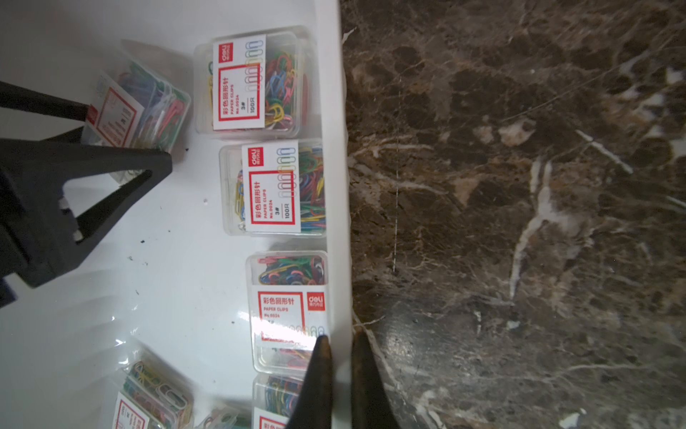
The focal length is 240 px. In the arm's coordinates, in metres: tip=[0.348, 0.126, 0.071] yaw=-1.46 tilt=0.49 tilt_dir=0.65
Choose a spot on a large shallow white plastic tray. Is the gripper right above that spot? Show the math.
Large shallow white plastic tray: pixel (160, 289)
Going straight down, the gripper lands at: (369, 293)
Offset right in the picture ≈ -0.159 m
Offset up in the picture ≈ -0.008 m
Picture right, in the arm's axes = (cos(yaw), sin(yaw)) = (cos(-1.46), sin(-1.46)) = (0.111, -0.994)
Picture up, in the arm's axes = (-sin(yaw), cos(yaw)) = (0.994, 0.111)
Move = offset right × picture right + offset up × picture up = -0.159 × (0.111, -0.994) + (-0.008) × (0.994, 0.111) = (-0.026, 0.157) m
Goal = tip + move = (0.348, 0.126) + (-0.026, 0.157) = (0.322, 0.283) m
Length of the move = √((-0.026)² + 0.157²) = 0.159 m
Lined up (within 0.02 m)? 0.159 ≥ 0.02, so no
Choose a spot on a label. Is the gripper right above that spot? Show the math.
Label: pixel (237, 54)
Going straight down, the gripper lands at: (369, 293)
Offset right in the picture ≈ -0.068 m
Offset up in the picture ≈ 0.130 m
Picture right, in the arm's axes = (cos(yaw), sin(yaw)) = (cos(-1.46), sin(-1.46)) = (0.111, -0.994)
Picture up, in the arm's axes = (-sin(yaw), cos(yaw)) = (0.994, 0.111)
Move = offset right × picture right + offset up × picture up = -0.068 × (0.111, -0.994) + 0.130 × (0.994, 0.111) = (0.122, 0.082) m
Goal = tip + move = (0.348, 0.126) + (0.122, 0.082) = (0.470, 0.208) m
Length of the move = √(0.122² + 0.082²) = 0.147 m
Lined up (within 0.02 m)? 0.147 ≥ 0.02, so no
